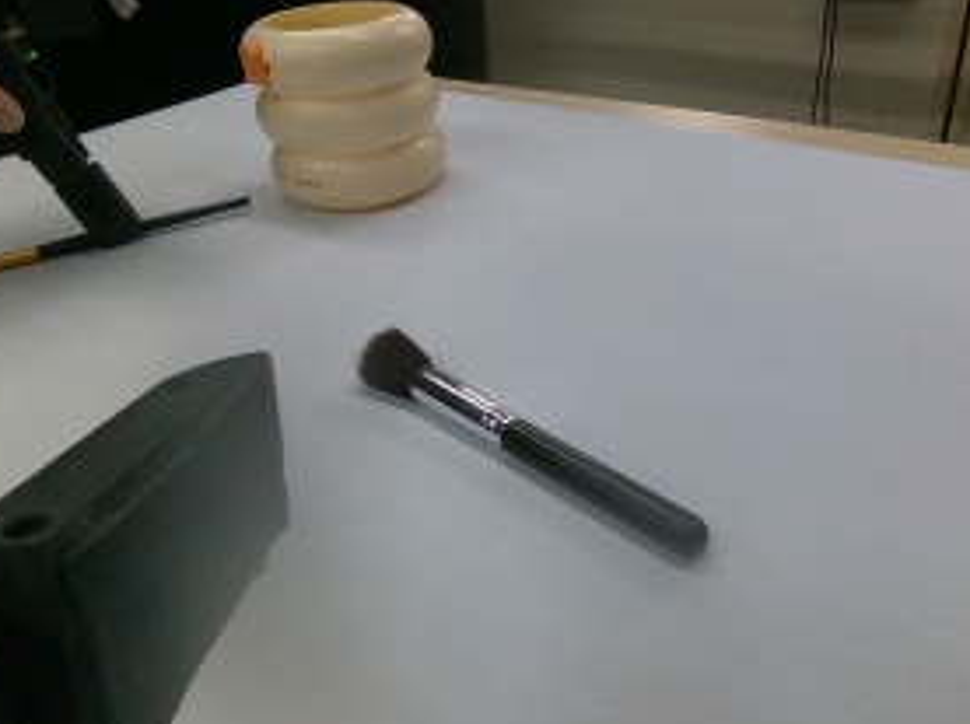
Q: How wide does the cup measure? A rough figure will do.
A: approximately 10 cm
Q: Which is farther away in this picture, the small black-bristled makeup brush or the cup?
A: the cup
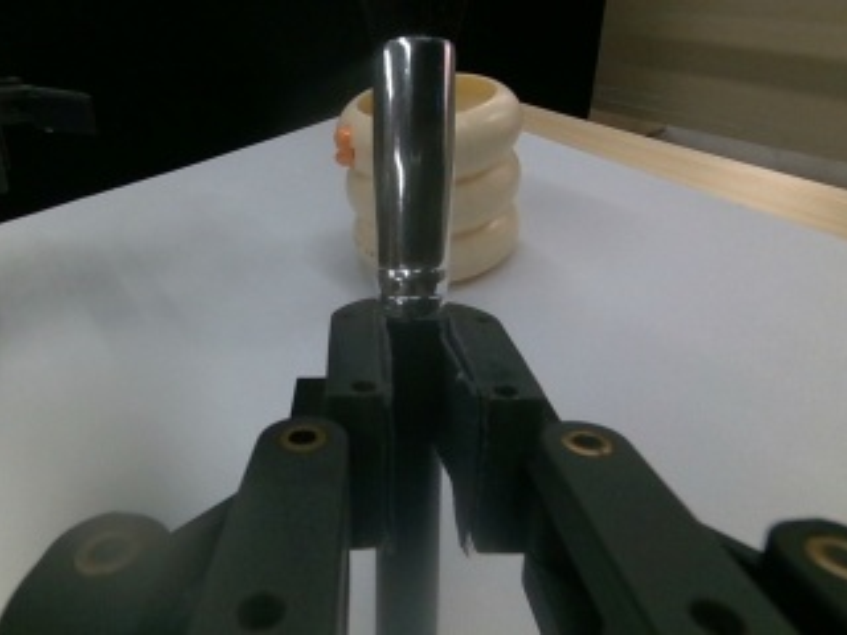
Q: How wide does the silver ferrule measure? A rough figure will do.
A: approximately 1 cm
